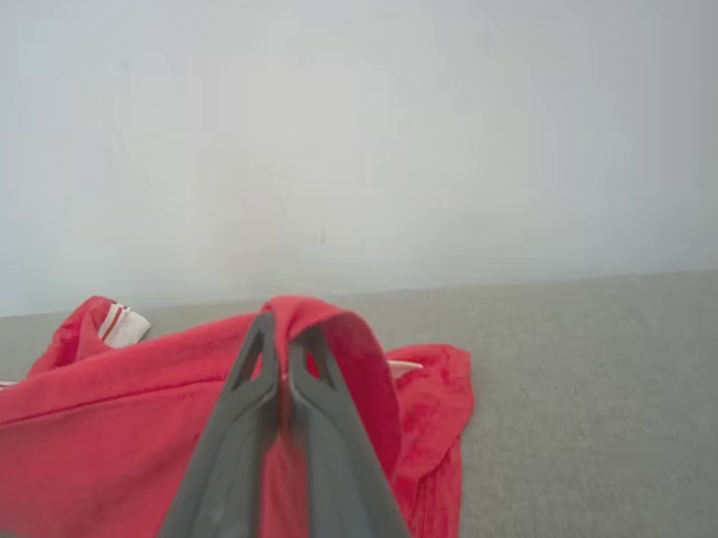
Input: depth from camera for the spot at pixel x=424, y=204
Output: 51.4cm
Input: I'd like to know how much farther the spot at pixel x=683, y=101 is than the spot at pixel x=415, y=437 from where the camera is.
Output: 20.4cm
Input: Checking: how far is the spot at pixel x=601, y=227 from my camera right now?
Output: 49.7cm
Input: Could you estimate how far the spot at pixel x=64, y=78 is from the camera?
Output: 51.1cm
Input: How much distance separates the camera from the spot at pixel x=37, y=11?
Output: 48.2cm
Input: Let me know the depth of the spot at pixel x=233, y=17.
Output: 45.7cm
